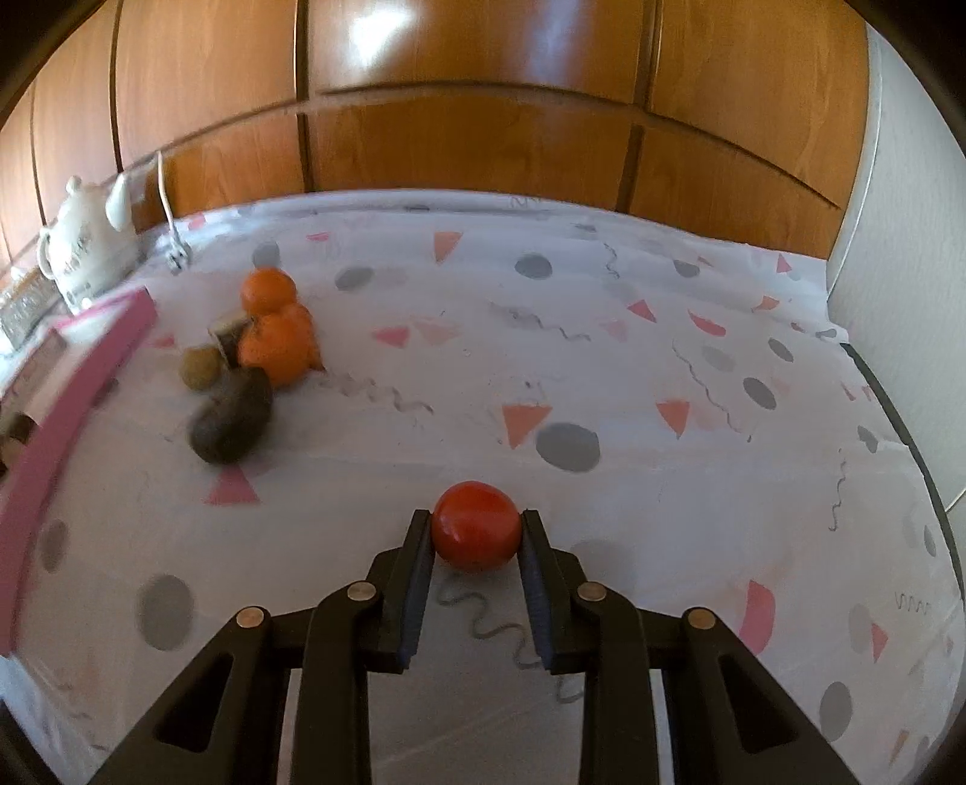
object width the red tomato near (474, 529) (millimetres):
27
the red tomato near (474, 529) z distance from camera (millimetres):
104
